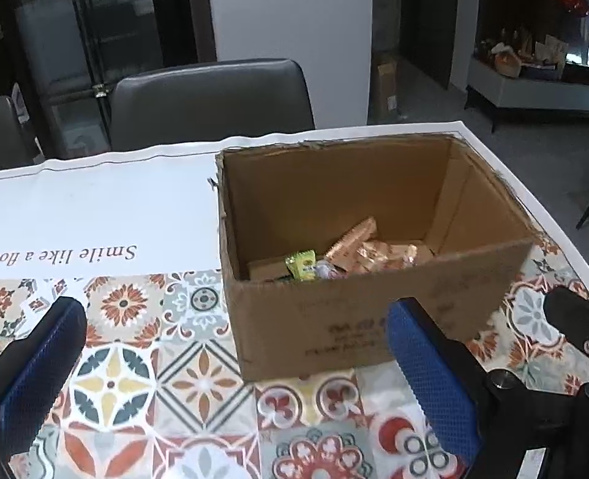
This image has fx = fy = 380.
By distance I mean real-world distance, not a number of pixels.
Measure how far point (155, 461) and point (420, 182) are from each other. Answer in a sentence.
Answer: Measured in 3D, the distance from point (155, 461) to point (420, 182) is 0.357 metres.
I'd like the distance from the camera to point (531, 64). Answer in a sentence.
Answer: The distance between the lens and point (531, 64) is 1.823 metres.
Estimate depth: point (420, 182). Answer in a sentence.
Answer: The picture puts point (420, 182) at a depth of 0.369 metres.
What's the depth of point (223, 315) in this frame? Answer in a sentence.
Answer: The distance between the lens and point (223, 315) is 0.373 metres.
